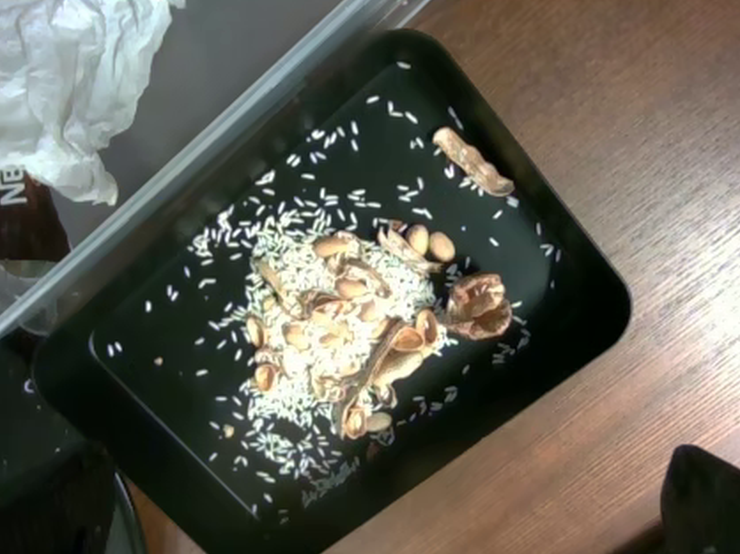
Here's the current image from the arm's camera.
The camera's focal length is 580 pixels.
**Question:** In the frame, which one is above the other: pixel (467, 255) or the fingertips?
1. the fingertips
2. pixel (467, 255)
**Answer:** 2

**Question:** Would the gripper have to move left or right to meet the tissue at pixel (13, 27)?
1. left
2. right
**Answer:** 1

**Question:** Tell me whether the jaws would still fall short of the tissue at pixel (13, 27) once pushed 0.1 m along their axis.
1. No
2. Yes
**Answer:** 2

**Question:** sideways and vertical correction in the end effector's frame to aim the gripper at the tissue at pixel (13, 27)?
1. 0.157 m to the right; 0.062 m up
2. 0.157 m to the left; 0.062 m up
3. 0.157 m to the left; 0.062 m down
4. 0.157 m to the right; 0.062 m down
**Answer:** 2

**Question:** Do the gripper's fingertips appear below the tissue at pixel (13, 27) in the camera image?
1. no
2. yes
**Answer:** 2

